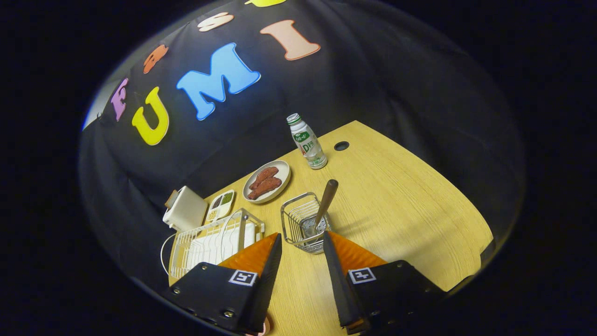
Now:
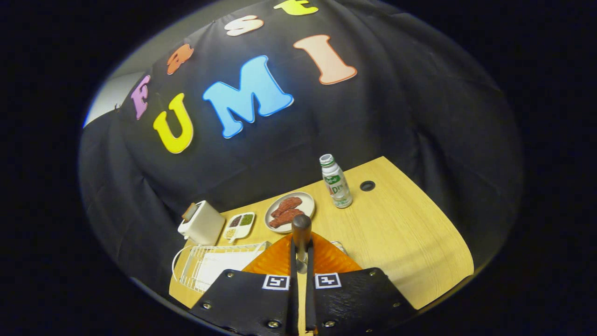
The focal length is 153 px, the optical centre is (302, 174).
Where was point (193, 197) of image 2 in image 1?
[174, 186]
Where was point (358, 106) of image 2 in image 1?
[324, 75]
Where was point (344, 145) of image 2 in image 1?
[314, 112]
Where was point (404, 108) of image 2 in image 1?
[372, 76]
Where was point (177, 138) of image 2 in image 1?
[154, 129]
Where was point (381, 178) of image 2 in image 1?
[356, 138]
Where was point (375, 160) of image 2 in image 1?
[348, 124]
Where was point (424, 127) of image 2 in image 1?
[394, 91]
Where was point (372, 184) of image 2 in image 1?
[347, 144]
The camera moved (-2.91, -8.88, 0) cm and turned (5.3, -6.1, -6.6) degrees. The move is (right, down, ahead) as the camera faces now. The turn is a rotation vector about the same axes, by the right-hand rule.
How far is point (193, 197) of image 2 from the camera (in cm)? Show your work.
Match in image 1: (174, 186)
Lens distortion: too large to triangulate
Depth ≈ 75.5 cm
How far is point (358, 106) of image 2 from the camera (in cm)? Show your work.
Match in image 1: (324, 75)
Lens distortion: too large to triangulate
Depth ≈ 52.9 cm
